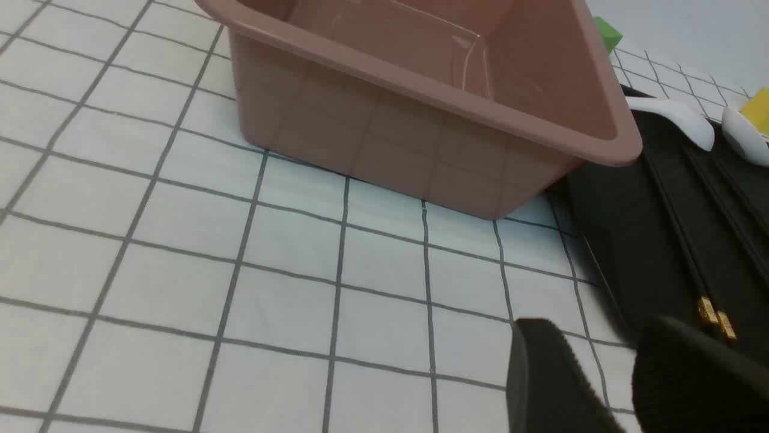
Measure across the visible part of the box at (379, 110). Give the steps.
Physical size ≈ 20.5 cm
Opposite edges: (238, 110), (629, 110)
Size in the image = 629 - 238 = 391 px
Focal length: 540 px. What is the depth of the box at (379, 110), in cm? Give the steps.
Distance = focal length · physical size / size in the image = 540 · 20.5 / 391 = 28.3 cm
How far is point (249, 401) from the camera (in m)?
0.21
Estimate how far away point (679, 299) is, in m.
0.34
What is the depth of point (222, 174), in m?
0.28
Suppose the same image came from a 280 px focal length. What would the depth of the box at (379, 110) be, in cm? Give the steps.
Distance = focal length · physical size / size in the image = 280 · 20.5 / 391 = 14.7 cm
